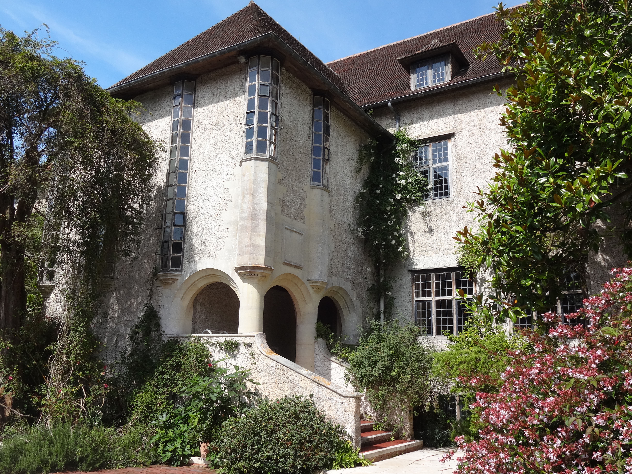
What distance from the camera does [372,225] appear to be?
14.3 meters

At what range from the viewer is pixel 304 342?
1193 centimetres

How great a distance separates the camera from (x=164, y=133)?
499 inches

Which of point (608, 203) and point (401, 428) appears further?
point (401, 428)

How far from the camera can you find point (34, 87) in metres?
10.3

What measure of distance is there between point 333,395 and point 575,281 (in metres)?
5.34

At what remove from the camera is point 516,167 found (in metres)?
7.41

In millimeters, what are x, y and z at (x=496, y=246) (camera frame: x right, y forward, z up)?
(2631, 7598, -144)

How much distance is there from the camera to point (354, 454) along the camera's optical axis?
336 inches

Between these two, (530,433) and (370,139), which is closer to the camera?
(530,433)

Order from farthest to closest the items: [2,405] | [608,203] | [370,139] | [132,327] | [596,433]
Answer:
[370,139] > [132,327] > [2,405] > [608,203] > [596,433]

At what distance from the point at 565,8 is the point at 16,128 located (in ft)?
34.4

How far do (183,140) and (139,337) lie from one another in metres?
4.63

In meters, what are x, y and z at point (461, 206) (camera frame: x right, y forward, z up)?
(3.82, 13.70, 0.81)

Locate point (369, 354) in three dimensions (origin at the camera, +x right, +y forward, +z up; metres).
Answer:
(1.13, 10.92, -2.47)

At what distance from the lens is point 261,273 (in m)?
10.6

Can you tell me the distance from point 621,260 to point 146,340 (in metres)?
9.47

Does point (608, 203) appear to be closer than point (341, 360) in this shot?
Yes

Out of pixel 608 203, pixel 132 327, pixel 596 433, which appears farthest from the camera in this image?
pixel 132 327

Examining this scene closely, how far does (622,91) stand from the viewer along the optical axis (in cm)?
662

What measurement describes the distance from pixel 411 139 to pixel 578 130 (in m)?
7.65

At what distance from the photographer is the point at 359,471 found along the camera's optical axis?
7.89 m

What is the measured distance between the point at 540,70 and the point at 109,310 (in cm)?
1029
